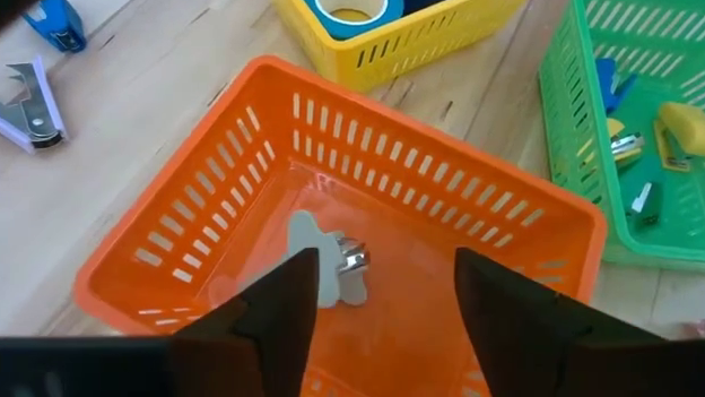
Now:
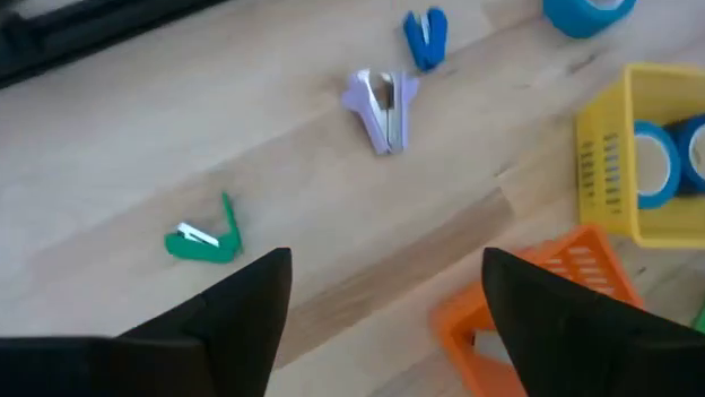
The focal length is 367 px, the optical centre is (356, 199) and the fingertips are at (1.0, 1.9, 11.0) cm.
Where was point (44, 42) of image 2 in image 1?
out of view
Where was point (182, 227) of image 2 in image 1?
out of view
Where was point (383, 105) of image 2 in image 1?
[19, 99]
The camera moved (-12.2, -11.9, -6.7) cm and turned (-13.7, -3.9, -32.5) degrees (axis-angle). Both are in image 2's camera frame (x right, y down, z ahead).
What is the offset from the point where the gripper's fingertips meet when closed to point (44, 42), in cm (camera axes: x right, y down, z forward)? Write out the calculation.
Match in image 1: out of view, so can't triangulate
Depth by eye ≈ 20.3 cm
Right of the camera ≈ -17.5 cm
Down from the camera ≈ -8.8 cm
Offset = (right, down, depth) - fingertips = (-17.5, -8.8, 20.3) - (1.0, 1.9, 11.0) = (-18.5, -10.7, 9.3) cm
If I closed now, would that point be between the fingertips? no
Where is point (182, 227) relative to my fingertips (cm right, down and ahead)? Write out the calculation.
Match in image 1: out of view, so can't triangulate
Depth by eye ≈ 21.2 cm
Right of the camera = (x - centre x) · depth / focal length = (182 - 356) · 21.2 / 367 = -10.1 cm
Down from the camera = (y - centre y) · depth / focal length = (227 - 199) · 21.2 / 367 = 1.6 cm
Offset = (right, down, depth) - fingertips = (-10.1, 1.6, 21.2) - (1.0, 1.9, 11.0) = (-11.1, -0.3, 10.2) cm
If I closed now, would that point be between the fingertips? no
